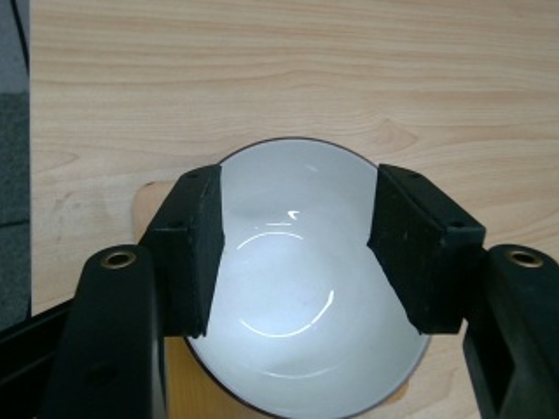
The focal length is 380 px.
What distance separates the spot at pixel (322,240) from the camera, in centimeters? 21.6
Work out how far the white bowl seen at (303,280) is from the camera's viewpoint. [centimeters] 21.5
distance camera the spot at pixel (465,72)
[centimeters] 32.8
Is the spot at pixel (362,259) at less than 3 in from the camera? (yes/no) No
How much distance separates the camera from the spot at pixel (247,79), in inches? 10.2
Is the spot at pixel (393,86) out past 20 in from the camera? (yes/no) No
